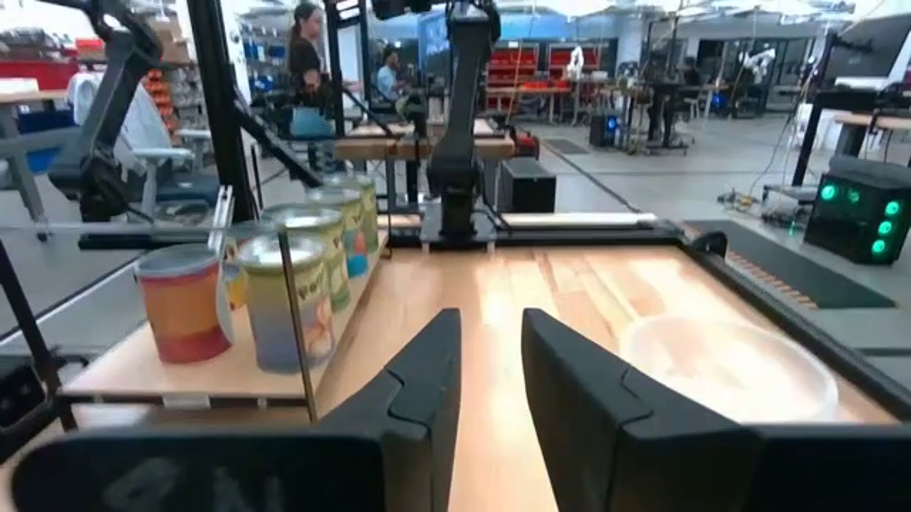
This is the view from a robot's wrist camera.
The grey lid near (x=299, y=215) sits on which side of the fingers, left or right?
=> left
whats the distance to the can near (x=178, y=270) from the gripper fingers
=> 34.3 cm
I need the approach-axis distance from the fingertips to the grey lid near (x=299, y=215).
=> 34.7 cm
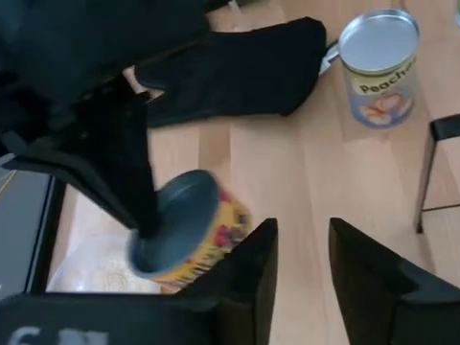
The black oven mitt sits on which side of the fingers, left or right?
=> left
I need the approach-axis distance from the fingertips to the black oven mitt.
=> 33.3 cm
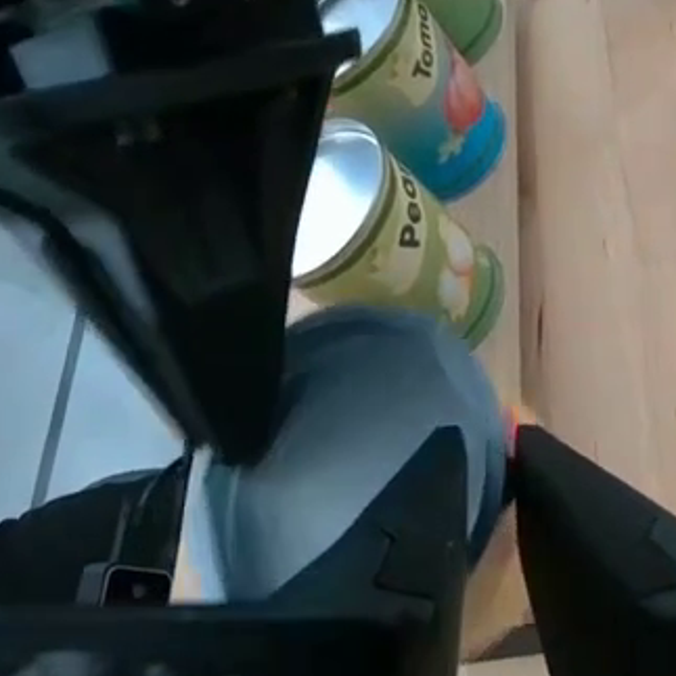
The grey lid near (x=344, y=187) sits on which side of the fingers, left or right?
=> left
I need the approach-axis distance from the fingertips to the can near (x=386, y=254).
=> 14.8 cm
